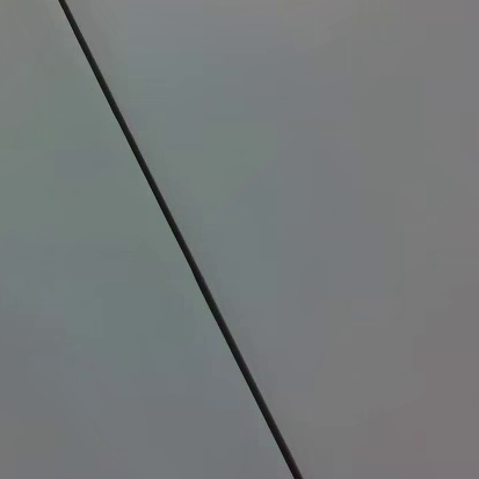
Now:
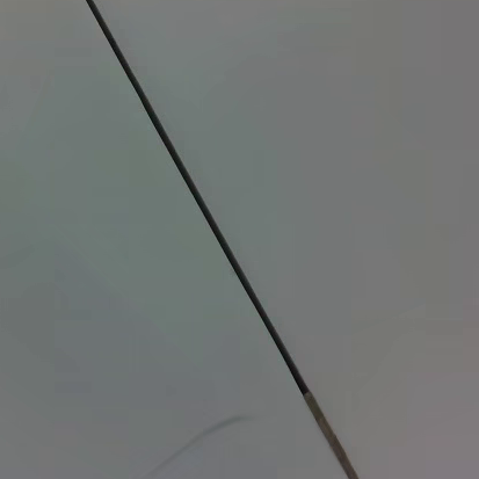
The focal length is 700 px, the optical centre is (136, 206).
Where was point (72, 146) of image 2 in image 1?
[114, 327]
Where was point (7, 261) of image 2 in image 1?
[30, 462]
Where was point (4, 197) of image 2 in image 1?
[32, 383]
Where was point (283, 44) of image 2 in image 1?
[358, 223]
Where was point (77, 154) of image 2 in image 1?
[119, 336]
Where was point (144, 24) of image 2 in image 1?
[202, 193]
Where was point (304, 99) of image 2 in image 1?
[383, 287]
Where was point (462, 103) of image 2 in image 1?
out of view
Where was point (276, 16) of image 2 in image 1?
[350, 192]
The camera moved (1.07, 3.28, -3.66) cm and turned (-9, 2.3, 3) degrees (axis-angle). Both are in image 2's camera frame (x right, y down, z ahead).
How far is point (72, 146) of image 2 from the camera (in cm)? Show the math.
Same point in image 1: (114, 327)
Lens distortion: small
Without the rotation = (114, 327) rotated by (9, -2.3, -3) degrees = (90, 218)
Disparity in y = 218 - 146 = 72 px
Pixels from centre = 218 - 206 = 12 px
Depth = (focal length * move down - pixels from centre * move ahead) / disparity = (700 * 3.28 - 12 * (-3.66)) / 72 = (2296 - (-43.92)) / 72 = 2339.92 / 72 = 32.5 cm
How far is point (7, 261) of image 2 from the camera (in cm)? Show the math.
Same point in image 1: (30, 462)
Lens distortion: small
Without the rotation = (30, 462) rotated by (9, -2.3, -3) degrees = (17, 350)
Disparity in y = 350 - 261 = 89 px
Pixels from centre = 350 - 206 = 144 px
Depth = (focal length * move down - pixels from centre * move ahead) / disparity = (700 * 3.28 - 144 * (-3.66)) / 89 = (2296 - (-527.04)) / 89 = 2823.04 / 89 = 31.7 cm
